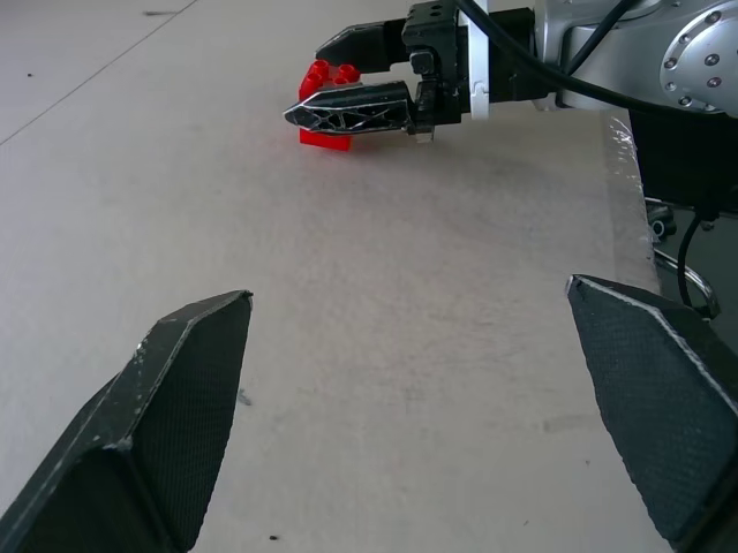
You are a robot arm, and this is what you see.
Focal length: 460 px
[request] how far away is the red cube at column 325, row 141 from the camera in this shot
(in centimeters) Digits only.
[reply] 28.8
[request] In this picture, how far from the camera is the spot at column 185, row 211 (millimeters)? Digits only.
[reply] 250
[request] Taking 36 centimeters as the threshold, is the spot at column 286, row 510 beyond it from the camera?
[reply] no
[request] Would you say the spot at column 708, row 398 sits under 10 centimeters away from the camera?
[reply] yes
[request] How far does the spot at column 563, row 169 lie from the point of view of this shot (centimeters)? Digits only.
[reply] 27.9
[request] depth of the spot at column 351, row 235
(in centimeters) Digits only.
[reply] 24.1
